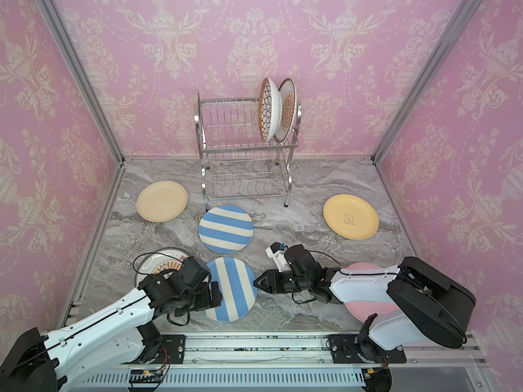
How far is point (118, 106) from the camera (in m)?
1.068
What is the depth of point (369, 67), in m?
0.934
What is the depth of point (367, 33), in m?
0.849
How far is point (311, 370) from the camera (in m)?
0.733
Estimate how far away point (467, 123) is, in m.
0.789
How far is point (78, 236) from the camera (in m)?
0.978
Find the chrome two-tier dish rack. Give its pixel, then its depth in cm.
(236, 162), 121.9 cm
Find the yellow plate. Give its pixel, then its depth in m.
(349, 216), 1.032 m
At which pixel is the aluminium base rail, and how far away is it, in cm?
(262, 362), 73.8 cm
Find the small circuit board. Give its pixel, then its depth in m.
(137, 376), 0.747 m
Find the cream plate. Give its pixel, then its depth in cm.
(157, 202), 107.1 cm
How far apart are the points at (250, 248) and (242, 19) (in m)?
0.744
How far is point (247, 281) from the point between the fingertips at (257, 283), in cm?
3.5
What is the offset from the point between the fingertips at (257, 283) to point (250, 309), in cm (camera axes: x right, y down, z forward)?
-2.6, 6.2, -4.2
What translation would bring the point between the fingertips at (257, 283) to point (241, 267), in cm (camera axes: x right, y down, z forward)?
-5.2, -3.7, 5.3
